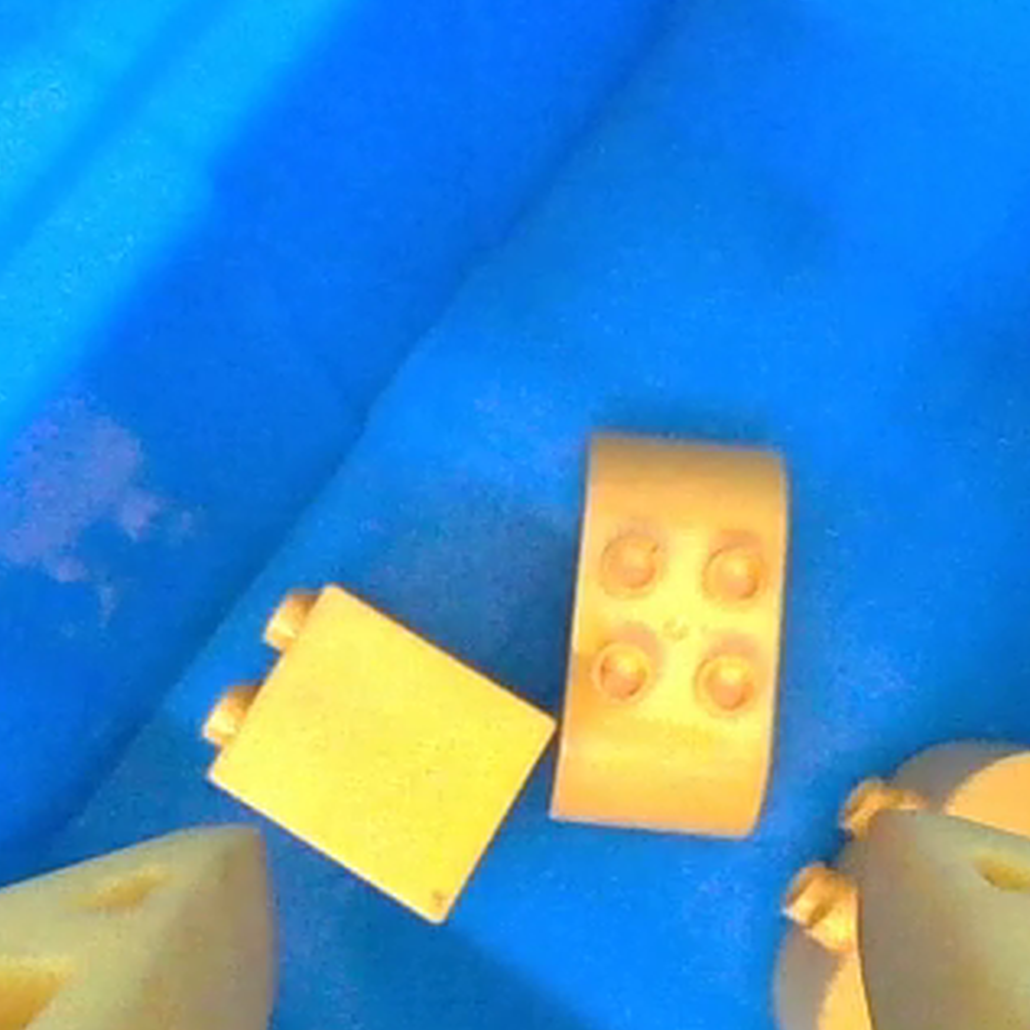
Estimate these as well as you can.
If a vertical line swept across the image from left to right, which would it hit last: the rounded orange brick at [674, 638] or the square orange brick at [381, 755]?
the rounded orange brick
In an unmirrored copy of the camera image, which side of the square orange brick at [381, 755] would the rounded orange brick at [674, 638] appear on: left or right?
right
